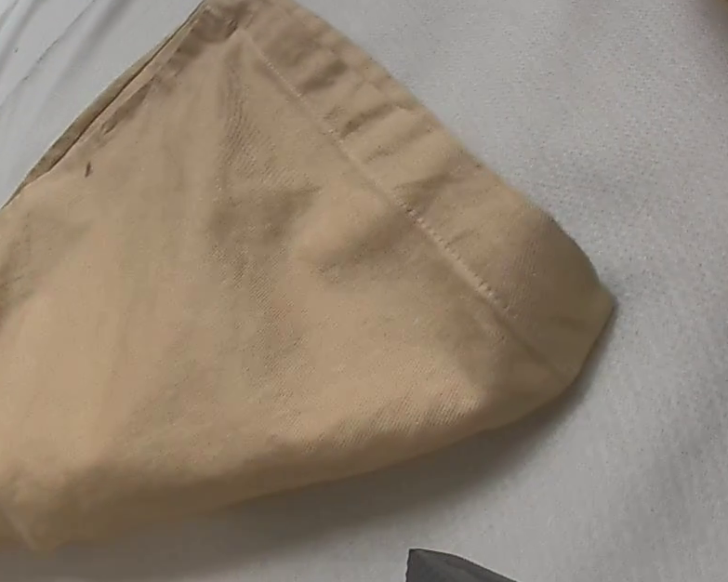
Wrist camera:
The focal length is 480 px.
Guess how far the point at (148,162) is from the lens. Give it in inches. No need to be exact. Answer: 8
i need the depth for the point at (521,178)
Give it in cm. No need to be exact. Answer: 14
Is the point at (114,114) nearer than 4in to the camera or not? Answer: no
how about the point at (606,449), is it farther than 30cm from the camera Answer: no
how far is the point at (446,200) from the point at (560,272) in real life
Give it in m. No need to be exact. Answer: 0.03
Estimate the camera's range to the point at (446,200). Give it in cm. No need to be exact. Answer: 13
